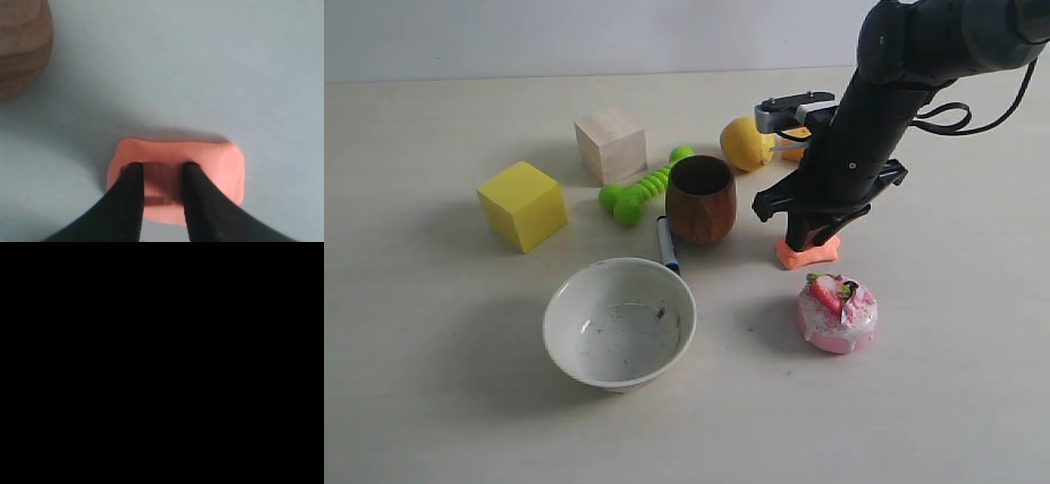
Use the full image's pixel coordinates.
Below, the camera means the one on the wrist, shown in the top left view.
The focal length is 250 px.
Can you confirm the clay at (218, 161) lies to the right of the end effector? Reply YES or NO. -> YES
